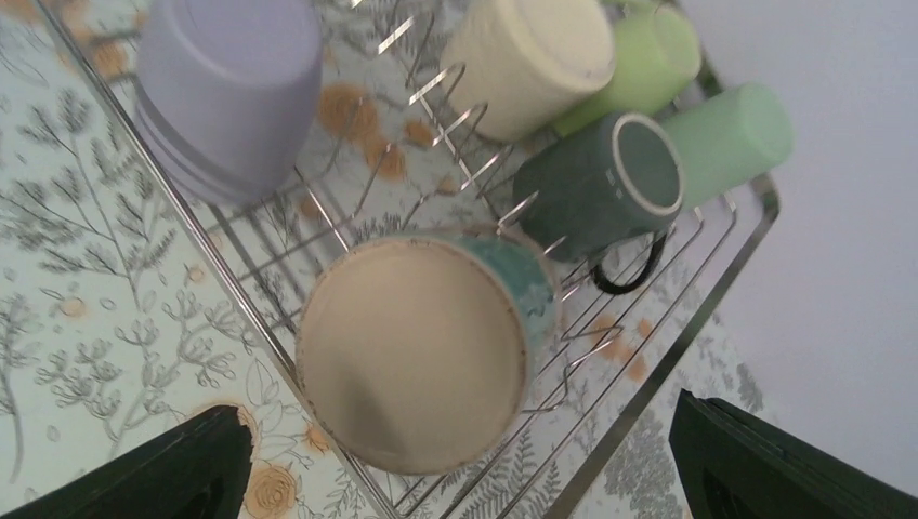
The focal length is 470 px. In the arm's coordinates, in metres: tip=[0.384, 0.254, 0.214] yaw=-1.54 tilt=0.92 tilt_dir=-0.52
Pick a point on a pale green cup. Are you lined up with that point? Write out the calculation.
Pale green cup: at (731, 134)
Going straight down, the gripper lands at: (375, 422)
Gap right in the image ~ 0.251 m
Gap up in the image ~ 0.183 m
Image right, in the arm's axes = (cos(yaw), sin(yaw)) = (cos(-1.54), sin(-1.54)) = (0.031, -1.000)
Image up, in the arm's axes = (-sin(yaw), cos(yaw)) = (1.000, 0.031)
Move = gap right * image right + gap up * image up = 0.251 * (0.031, -1.000) + 0.183 * (1.000, 0.031) = (0.191, -0.245) m
Goal = tip + move = (0.384, 0.254) + (0.191, -0.245) = (0.575, 0.009) m
Length of the move = sqrt(0.191**2 + (-0.245)**2) = 0.311 m
Lined up (within 0.02 m)? 0.311 >= 0.02, so no
